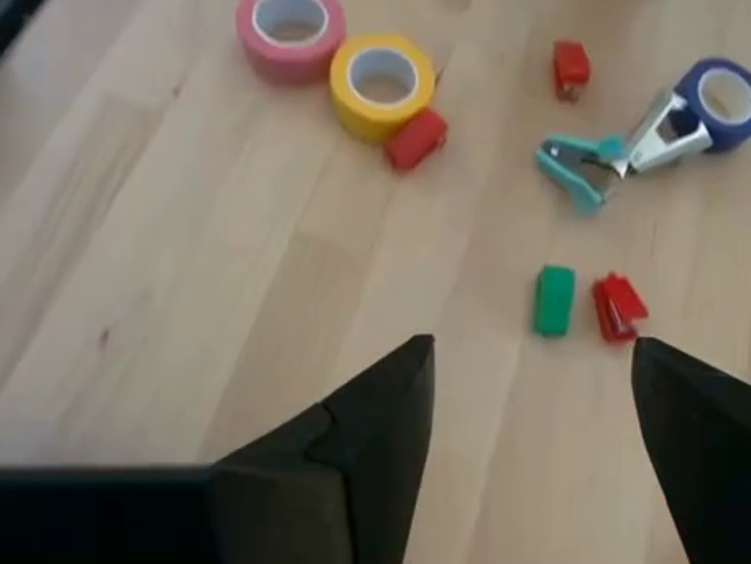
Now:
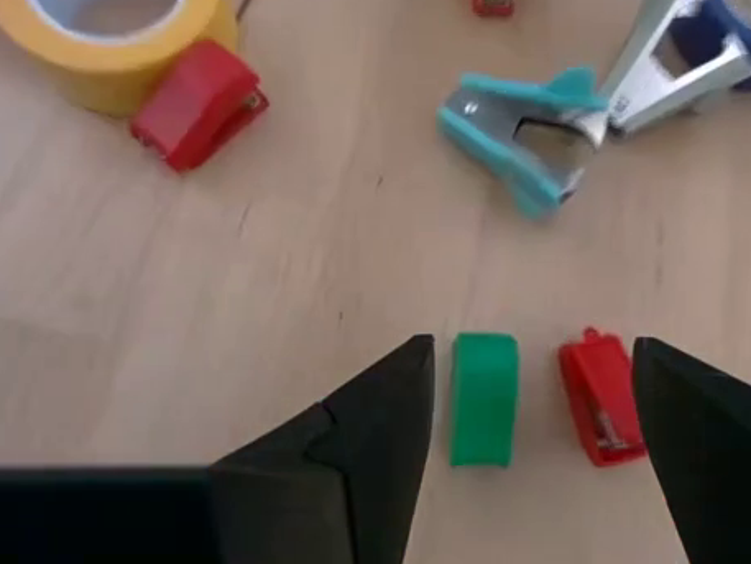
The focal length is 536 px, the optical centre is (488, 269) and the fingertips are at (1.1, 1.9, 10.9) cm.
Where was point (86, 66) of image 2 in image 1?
[373, 117]
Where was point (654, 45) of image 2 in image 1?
[658, 124]
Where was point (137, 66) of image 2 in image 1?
[396, 120]
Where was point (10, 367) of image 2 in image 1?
[321, 263]
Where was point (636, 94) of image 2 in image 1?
[646, 151]
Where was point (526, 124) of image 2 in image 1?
[584, 162]
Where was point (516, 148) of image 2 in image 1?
[577, 176]
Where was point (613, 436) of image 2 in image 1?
[619, 324]
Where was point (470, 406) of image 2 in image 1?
[549, 300]
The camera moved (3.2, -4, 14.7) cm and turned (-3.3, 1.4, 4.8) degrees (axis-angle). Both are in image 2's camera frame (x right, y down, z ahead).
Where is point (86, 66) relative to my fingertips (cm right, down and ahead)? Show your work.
Match in image 1: (373, 117)
Lens distortion: small
Without the rotation = (373, 117) rotated by (3.3, -1.4, -4.8) degrees = (343, 93)
Shift in x = 343 - 86 = 257 px
Pixels from centre = 343 - 488 = -145 px
Depth = (focal length * move right - pixels from centre * move ahead) / shift = (536 * 3.2 - (-145) * 14.7) / 257 = (1715.2 - (-2131.5)) / 257 = 3846.7 / 257 = 15.0 cm
Right of the camera: about -11.4 cm
Down from the camera: about -5.8 cm
From the fingertips = (right, down, depth) - fingertips = (-11.4, -5.8, 15.0) - (1.1, 1.9, 10.9) = (-12.5, -7.7, 4.1) cm
Is that point where the fingertips would close? no
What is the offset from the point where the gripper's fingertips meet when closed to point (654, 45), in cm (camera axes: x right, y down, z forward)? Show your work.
Match in image 1: (658, 124)
Lens distortion: small
Without the rotation = (658, 124) rotated by (3.3, -1.4, -4.8) degrees = (633, 78)
Shift in y = 78 - 45 = 33 px
Pixels from centre = 78 - 269 = -191 px
Depth = (focal length * move down - pixels from centre * move ahead) / shift = (536 * (-4) - (-191) * 14.7) / 33 = (-2144 - (-2807.7)) / 33 = 663.7 / 33 = 20.1 cm
Right of the camera = (x - centre x) * depth / focal length = (654 - 488) * 20.1 / 536 = 6.2 cm
Down from the camera = (y - centre y) * depth / focal length = (45 - 269) * 20.1 / 536 = -8.4 cm
From the fingertips = (right, down, depth) - fingertips = (6.2, -8.4, 20.1) - (1.1, 1.9, 10.9) = (5.1, -10.3, 9.2) cm
Is that point where the fingertips would close? no
